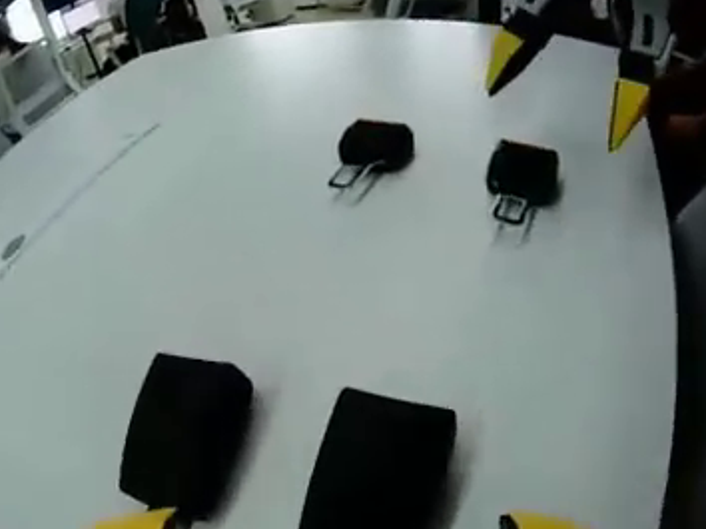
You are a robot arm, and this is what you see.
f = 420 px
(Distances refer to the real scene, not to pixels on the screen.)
Operator: Distance, the spot at <595, 330> to the spot at <603, 236>? No need to be exact. Don't use digits.
Robot: Seventy-eight millimetres
Operator: The spot at <98, 16> vs the spot at <174, 270>, which is nearer the lens?
Robot: The spot at <174, 270>
Operator: Estimate how far from the lens the spot at <417, 24> is. No need to be exact. Don't use digits.
Robot: Six hundred twenty-six millimetres
Operator: Is the spot at <669, 348> more in the foreground than the spot at <186, 126>?
Robot: Yep
Operator: I'd like to know how much farther the spot at <603, 236> is than the spot at <595, 330> from where the camera is. No need to be exact. Don't use digits.
Robot: Forty-five millimetres
Operator: Quick check: how far is the spot at <174, 270> from the spot at <669, 348>? No need to be exact. Don't use digits.
Robot: Three hundred twenty-three millimetres
